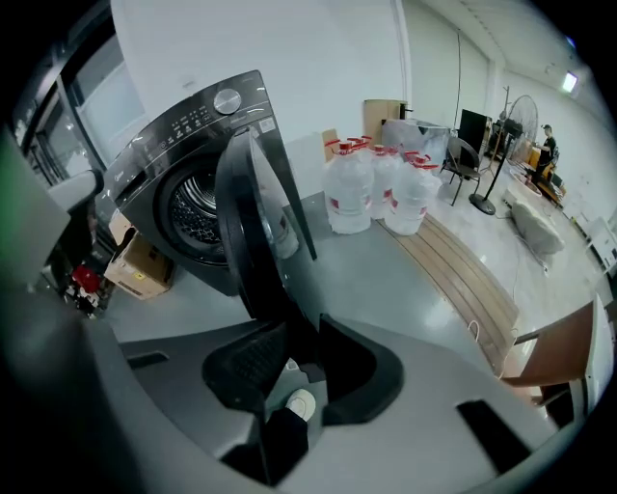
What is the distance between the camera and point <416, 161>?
Along the camera's viewing axis, point <416, 161> is 0.612 m out.
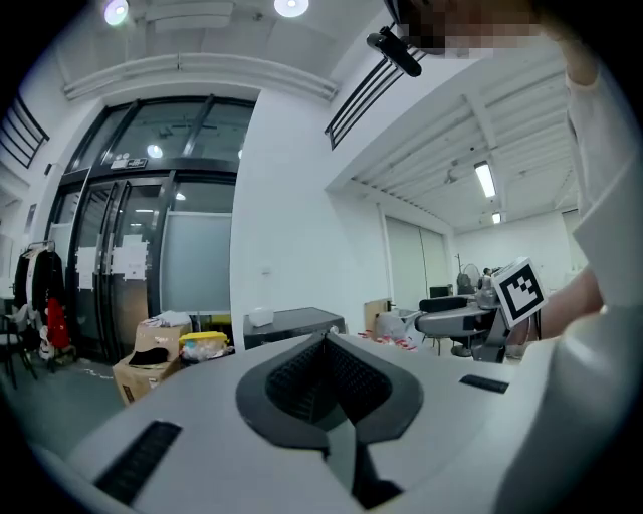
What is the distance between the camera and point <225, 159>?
Along the camera's viewing axis, point <225, 159> is 1.799 m out.
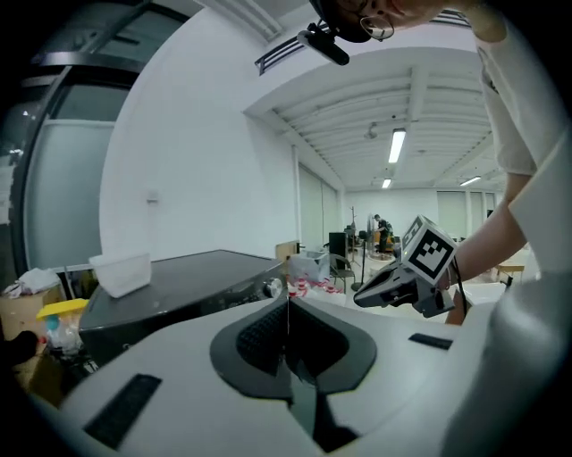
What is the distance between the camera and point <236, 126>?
Along the camera's viewing axis, point <236, 126> is 1.175 m out.
